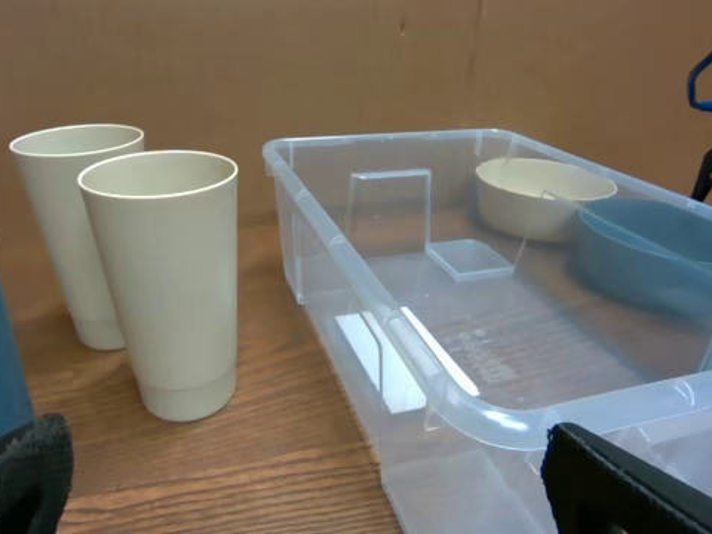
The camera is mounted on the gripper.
Operator: Lateral offset, tool tip to the blue bowl located at (660,257)? [inches] Digits only. Positive means right.
Robot: 10.5
Operator: how much further forward from the gripper tips to the blue bowl located at (660,257)
[inches] Digits only.
Robot: 10.3
